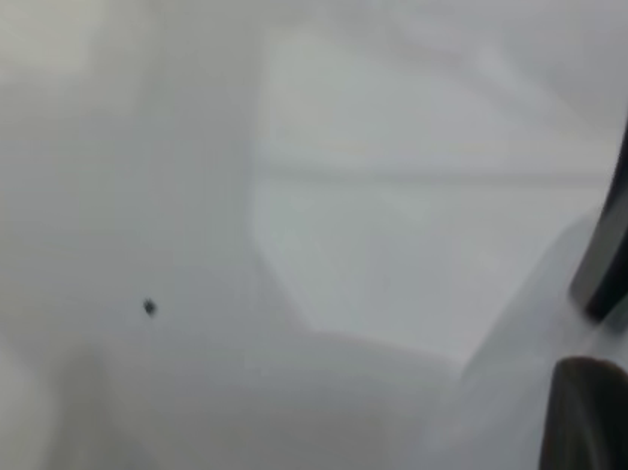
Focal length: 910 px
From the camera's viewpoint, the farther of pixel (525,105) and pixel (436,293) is pixel (525,105).
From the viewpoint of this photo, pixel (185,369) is twenty-seven centimetres away.
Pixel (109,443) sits twenty-five centimetres from the camera.
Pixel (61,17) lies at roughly twenty-seven centimetres from the camera.
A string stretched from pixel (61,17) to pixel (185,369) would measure eleven centimetres.
